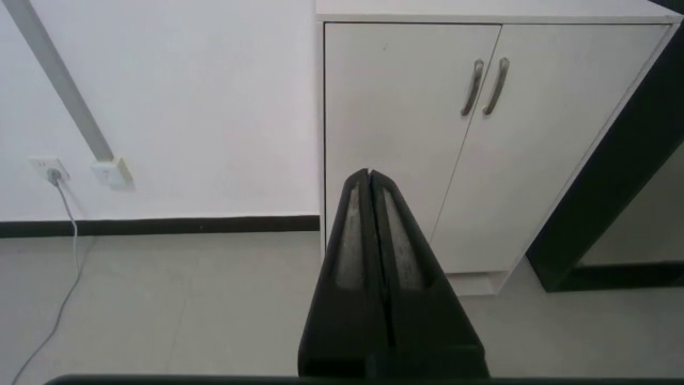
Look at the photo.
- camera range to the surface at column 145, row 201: 109.4 cm.
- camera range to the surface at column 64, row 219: 113.8 cm.
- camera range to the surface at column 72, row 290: 105.7 cm.
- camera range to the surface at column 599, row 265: 100.7 cm.
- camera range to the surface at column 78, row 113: 85.7 cm.
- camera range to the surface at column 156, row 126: 91.1 cm.
